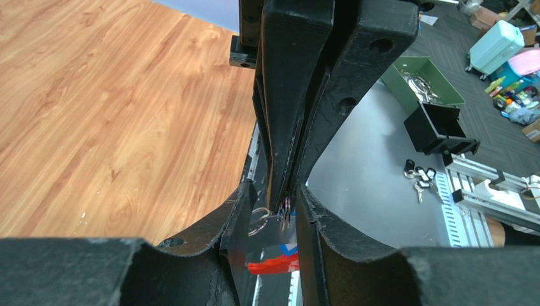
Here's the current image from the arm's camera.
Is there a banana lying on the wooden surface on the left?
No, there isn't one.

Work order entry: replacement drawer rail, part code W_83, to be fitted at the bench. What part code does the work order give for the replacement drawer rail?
W_83

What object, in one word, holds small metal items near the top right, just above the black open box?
Tray

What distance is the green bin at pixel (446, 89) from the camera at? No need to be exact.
Maybe 85 cm.

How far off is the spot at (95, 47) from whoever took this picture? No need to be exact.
Maybe 58 cm.

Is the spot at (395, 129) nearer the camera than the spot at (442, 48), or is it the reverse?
Going with the spot at (395, 129).

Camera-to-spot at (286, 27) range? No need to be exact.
9 cm from the camera.

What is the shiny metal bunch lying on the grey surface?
It is a bunch of keys.

